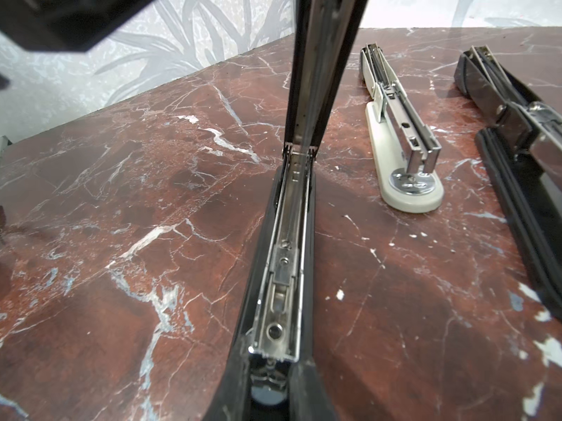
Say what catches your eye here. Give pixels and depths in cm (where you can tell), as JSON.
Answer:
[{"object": "stapler", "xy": [287, 262]}, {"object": "red marble table", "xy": [121, 218], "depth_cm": 19.6}]

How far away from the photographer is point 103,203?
215 mm

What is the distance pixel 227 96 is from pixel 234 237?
0.281 meters

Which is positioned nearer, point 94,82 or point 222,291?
point 222,291

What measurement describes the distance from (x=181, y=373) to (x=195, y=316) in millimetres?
25

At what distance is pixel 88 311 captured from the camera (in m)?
0.138

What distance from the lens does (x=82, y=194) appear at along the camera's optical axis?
9.04 inches

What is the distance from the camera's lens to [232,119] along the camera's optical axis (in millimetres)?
307

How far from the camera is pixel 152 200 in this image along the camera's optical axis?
8.20 inches

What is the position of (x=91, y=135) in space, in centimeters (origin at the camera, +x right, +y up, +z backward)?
(-28.3, 10.5, -33.8)

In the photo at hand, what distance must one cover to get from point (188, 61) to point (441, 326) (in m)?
0.648

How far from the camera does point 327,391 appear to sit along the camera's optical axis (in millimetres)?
100

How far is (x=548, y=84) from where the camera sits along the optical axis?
0.257 metres

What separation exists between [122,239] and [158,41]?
501 mm

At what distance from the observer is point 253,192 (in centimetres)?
19.7

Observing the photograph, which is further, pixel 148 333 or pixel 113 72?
pixel 113 72

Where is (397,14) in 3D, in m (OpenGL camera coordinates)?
(0.249, 0.394, -0.530)
